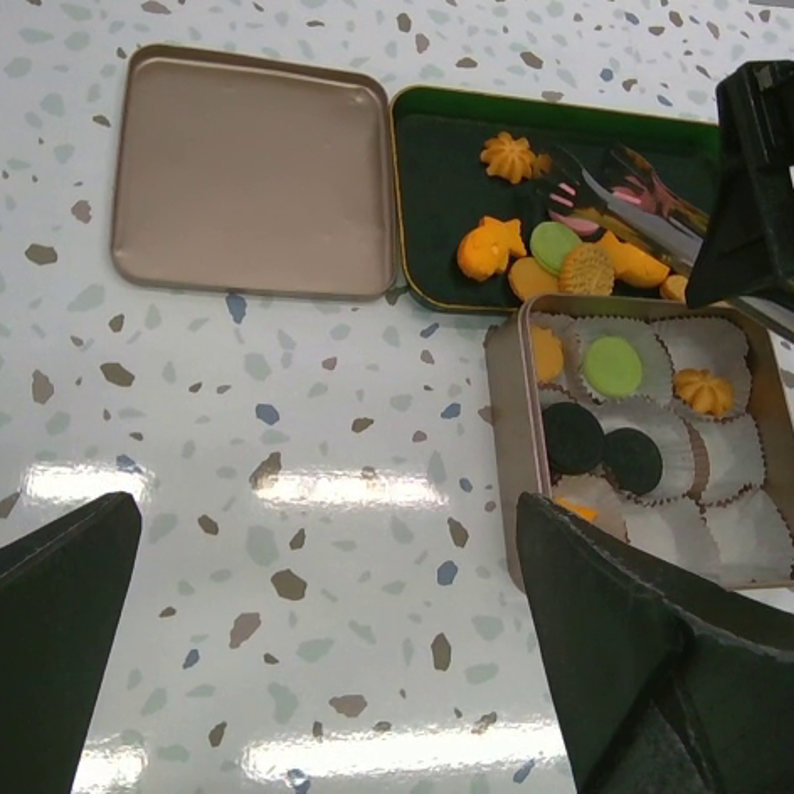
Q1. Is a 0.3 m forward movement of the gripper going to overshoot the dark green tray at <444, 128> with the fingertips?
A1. nope

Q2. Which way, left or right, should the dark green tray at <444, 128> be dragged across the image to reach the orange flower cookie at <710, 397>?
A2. right

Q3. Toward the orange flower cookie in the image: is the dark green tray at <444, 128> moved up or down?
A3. down

